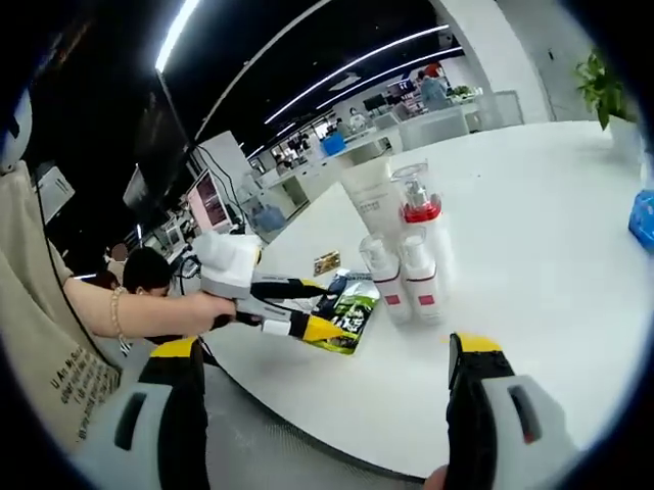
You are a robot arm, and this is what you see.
Q: Judging by depth only, is pixel column 323, row 219 nearer to the viewer than pixel column 331, row 131?
A: Yes
B: No
A: A
Q: Pixel column 327, row 151 or pixel column 446, row 190, which one's closer?
A: pixel column 446, row 190
B: pixel column 327, row 151
A: A
Q: From where this photo was taken, how far away is pixel column 466, row 299?
A: 39 cm
B: 7 cm
C: 22 cm
D: 12 cm
A: C
Q: Between pixel column 331, row 131 and pixel column 327, row 151, what's the distance?
A: 443 cm
B: 278 cm
A: B
Q: I want to know how far pixel column 272, row 130 is from the camera.
A: 172 cm
B: 492 cm
C: 833 cm
D: 291 cm
A: B
Q: Give me the depth of pixel column 272, row 196.
A: 180 cm
B: 373 cm
C: 125 cm
D: 259 cm
A: B
Q: Taking depth into account, what's the distance between pixel column 272, row 130 and pixel column 466, row 299?
A: 581 cm
B: 845 cm
A: A
